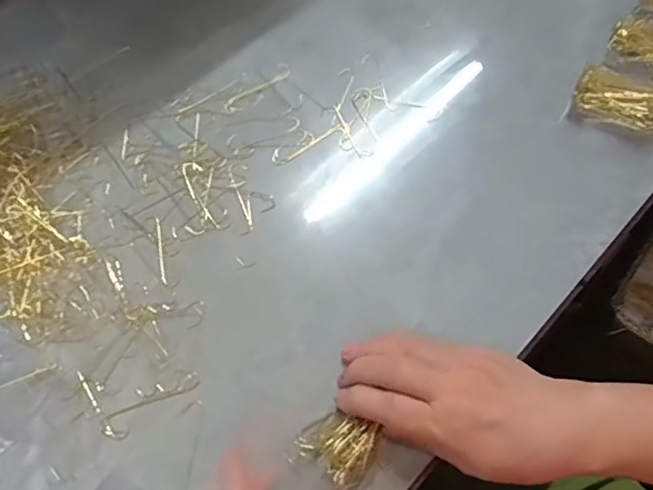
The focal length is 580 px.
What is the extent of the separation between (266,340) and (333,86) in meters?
0.23

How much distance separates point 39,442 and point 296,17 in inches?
15.43

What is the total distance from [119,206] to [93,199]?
0.84 inches

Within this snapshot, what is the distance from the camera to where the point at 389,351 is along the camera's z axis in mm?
357

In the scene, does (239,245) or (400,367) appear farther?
(239,245)

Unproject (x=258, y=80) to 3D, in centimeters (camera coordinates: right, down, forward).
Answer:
(-5.7, -14.1, 50.3)

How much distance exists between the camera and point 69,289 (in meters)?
0.43

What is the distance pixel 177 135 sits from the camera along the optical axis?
1.590ft

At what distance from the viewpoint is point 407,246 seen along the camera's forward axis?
1.395 ft

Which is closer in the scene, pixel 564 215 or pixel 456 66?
pixel 564 215

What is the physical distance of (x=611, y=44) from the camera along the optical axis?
1.610 ft

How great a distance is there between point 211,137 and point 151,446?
241 mm

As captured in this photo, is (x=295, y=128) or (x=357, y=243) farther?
(x=295, y=128)

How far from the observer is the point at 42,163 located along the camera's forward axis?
0.48 metres

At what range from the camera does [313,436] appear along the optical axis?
366 millimetres

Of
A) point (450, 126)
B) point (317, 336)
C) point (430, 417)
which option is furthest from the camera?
point (450, 126)

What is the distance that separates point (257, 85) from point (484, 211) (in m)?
0.22

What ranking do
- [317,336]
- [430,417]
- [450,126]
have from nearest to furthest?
[430,417] < [317,336] < [450,126]

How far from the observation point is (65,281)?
0.43m

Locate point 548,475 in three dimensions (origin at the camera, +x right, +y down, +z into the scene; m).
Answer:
(0.128, 0.133, 0.322)

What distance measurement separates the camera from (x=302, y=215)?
0.44 m

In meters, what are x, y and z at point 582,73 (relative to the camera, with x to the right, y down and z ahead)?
(0.217, -0.145, 0.470)

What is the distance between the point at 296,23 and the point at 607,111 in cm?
28.0
